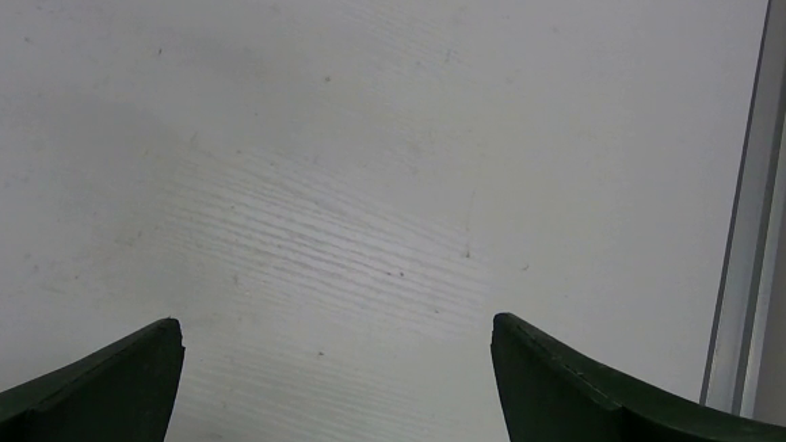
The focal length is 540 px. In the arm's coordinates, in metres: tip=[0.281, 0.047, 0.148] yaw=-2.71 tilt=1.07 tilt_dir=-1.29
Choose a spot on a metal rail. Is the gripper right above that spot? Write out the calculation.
Metal rail: pixel (746, 201)
Where the gripper would land: (280, 340)
Error right in the picture ~ 0.326 m
Error up in the picture ~ 0.096 m
Picture right, in the arm's axes = (cos(yaw), sin(yaw)) = (cos(-2.71), sin(-2.71)) = (-0.908, -0.418)
Picture up, in the arm's axes = (-sin(yaw), cos(yaw)) = (0.418, -0.908)
Move = error right * picture right + error up * picture up = 0.326 * (-0.908, -0.418) + 0.096 * (0.418, -0.908) = (-0.256, -0.223) m
Goal = tip + move = (0.281, 0.047) + (-0.256, -0.223) = (0.025, -0.176) m
Length of the move = sqrt((-0.256)**2 + (-0.223)**2) = 0.340 m
Lined up (within 0.02 m)? 0.340 >= 0.02, so no
